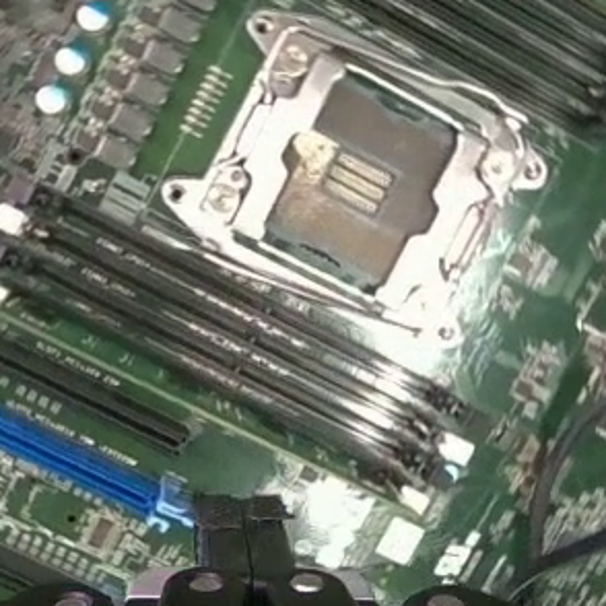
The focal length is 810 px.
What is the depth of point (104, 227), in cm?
24.2
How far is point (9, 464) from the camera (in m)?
0.26
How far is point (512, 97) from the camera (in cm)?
24.5
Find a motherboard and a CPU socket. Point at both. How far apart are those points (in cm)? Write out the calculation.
Motherboard: at (285, 182), depth ≈ 24.5 cm
CPU socket: at (363, 172), depth ≈ 24.6 cm
Difference across the image ≈ 2.4 cm
Depth difference = 24.6 - 24.5 = 0.1 cm
Total distance = √(difference across the image² + depth difference²) = √(2.4² + 0.1²) = 2.4 cm
